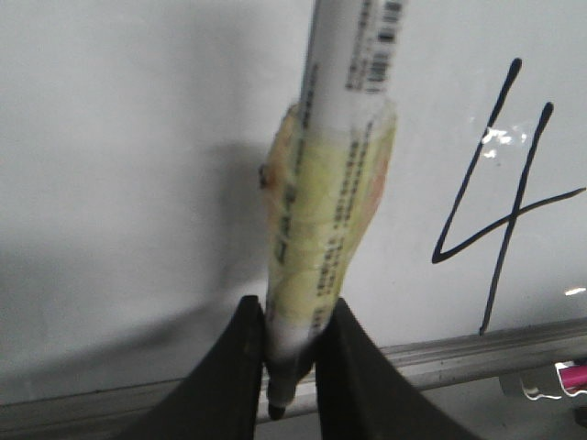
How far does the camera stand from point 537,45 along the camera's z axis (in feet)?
0.50

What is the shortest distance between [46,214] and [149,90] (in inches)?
1.63

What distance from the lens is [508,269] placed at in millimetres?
185

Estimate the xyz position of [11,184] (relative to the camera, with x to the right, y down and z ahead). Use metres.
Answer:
(-0.069, -0.004, 0.111)

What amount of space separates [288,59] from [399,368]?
0.12m

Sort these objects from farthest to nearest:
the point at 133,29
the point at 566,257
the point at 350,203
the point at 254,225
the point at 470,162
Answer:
1. the point at 566,257
2. the point at 470,162
3. the point at 254,225
4. the point at 133,29
5. the point at 350,203

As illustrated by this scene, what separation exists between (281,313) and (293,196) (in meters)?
0.03

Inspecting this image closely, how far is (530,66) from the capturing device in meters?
0.15

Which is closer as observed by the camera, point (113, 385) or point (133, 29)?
point (133, 29)

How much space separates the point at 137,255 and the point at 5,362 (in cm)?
4.6

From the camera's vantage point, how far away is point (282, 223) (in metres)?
0.09

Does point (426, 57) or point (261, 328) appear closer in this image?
point (261, 328)

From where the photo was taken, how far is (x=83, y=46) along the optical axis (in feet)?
0.35

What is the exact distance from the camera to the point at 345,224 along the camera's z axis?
0.09 m

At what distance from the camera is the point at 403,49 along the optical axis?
13.6cm

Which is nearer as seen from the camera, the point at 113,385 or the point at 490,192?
the point at 113,385

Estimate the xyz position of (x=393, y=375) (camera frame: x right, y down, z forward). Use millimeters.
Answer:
(17, 30, 80)

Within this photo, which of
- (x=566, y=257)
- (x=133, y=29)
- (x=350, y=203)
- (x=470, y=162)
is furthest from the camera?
(x=566, y=257)

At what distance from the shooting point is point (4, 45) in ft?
0.33

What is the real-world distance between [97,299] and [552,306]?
0.19 metres

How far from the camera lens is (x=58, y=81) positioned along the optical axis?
108 mm

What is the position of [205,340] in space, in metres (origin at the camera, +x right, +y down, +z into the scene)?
(-0.028, 0.044, 0.145)
